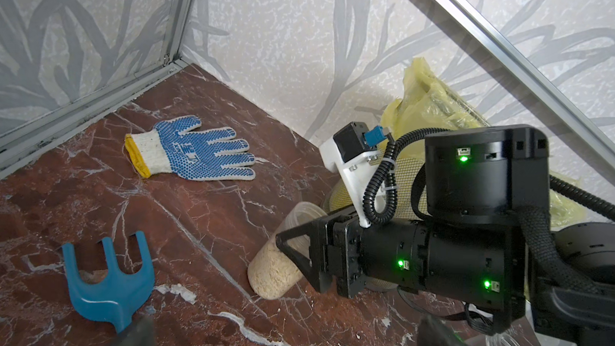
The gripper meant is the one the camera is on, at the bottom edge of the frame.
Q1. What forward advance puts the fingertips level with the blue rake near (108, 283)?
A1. Roughly 12.1 cm

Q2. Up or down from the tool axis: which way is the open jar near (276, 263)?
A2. Down

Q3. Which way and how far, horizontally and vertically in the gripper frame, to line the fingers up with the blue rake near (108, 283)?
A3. Left 17.3 cm / down 10.5 cm

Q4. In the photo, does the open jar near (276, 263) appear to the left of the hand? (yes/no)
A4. Yes

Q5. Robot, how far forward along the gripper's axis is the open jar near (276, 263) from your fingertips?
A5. Roughly 18.2 cm

